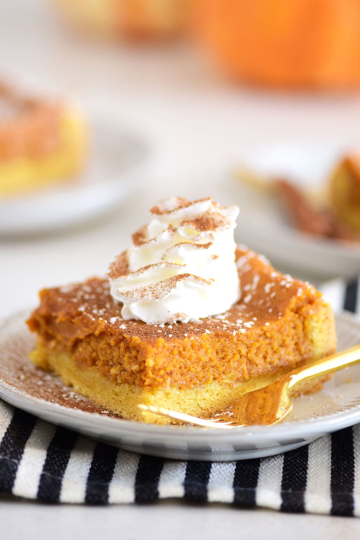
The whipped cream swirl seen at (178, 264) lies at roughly 36 centimeters from the camera.
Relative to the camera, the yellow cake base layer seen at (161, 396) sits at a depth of 34 centimeters.
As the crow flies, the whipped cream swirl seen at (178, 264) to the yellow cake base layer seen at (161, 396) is 4 centimeters.
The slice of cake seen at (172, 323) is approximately 7 centimeters in width.
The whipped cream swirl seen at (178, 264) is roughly 4 centimeters across.
